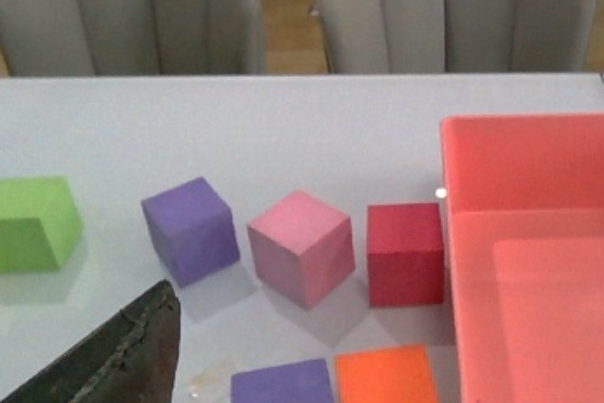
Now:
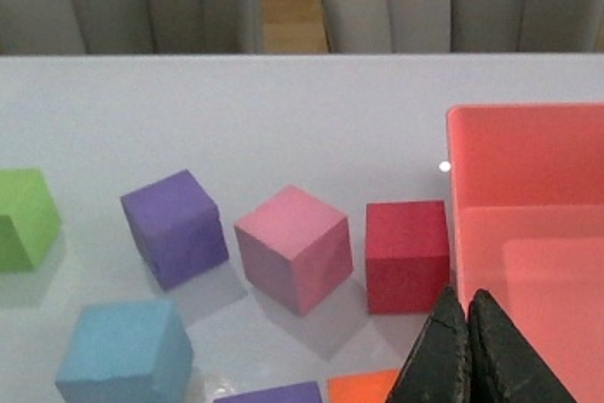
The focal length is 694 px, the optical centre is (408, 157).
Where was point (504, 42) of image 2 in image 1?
[496, 65]
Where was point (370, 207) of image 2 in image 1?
[371, 208]
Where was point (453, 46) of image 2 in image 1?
[448, 67]
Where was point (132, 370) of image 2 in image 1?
hidden
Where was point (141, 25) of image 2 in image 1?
[149, 50]
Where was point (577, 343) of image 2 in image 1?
[561, 330]
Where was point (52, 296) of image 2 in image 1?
[77, 293]
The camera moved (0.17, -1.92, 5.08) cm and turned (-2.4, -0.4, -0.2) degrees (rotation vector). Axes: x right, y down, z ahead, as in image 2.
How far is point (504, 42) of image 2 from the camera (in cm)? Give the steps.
Match in image 1: (496, 65)
Lens distortion: small
Corrected for the turn = (496, 65) rotated by (2.4, 0.4, 0.2) degrees = (502, 35)
Disparity in y = 35 - 42 = -7 px, too small to triangulate
Depth by eye ≈ 126.3 cm
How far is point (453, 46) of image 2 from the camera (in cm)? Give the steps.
Match in image 1: (448, 67)
Lens distortion: small
Corrected for the turn = (448, 67) rotated by (2.4, 0.4, 0.2) degrees = (454, 37)
Disparity in y = 37 - 46 = -9 px, too small to triangulate
Depth by eye ≈ 127.9 cm
